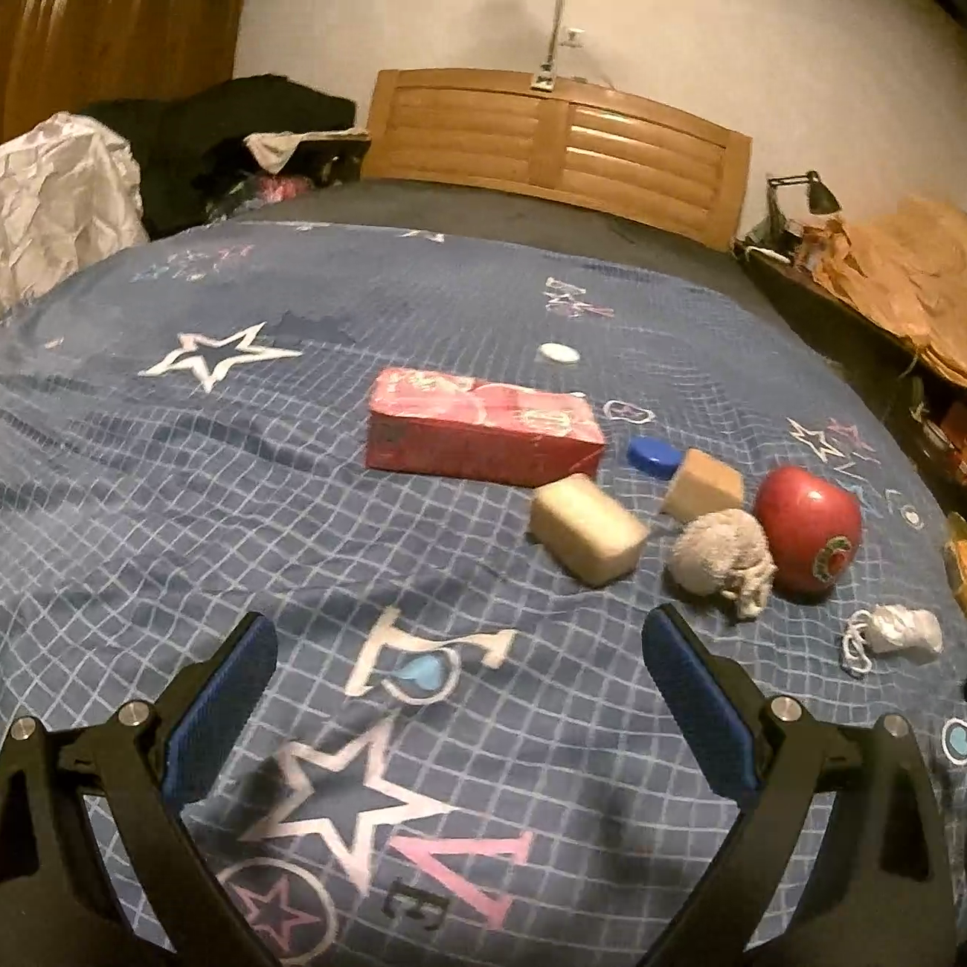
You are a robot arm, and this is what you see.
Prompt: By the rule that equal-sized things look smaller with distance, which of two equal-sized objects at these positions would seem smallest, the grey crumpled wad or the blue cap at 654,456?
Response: the blue cap

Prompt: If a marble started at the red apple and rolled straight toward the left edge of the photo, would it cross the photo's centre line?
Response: yes

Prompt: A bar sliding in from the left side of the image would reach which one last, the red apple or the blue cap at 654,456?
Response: the red apple

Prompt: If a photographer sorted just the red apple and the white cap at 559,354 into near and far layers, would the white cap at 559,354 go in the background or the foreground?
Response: the background

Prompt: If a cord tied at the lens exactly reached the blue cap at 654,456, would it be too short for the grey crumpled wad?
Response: no

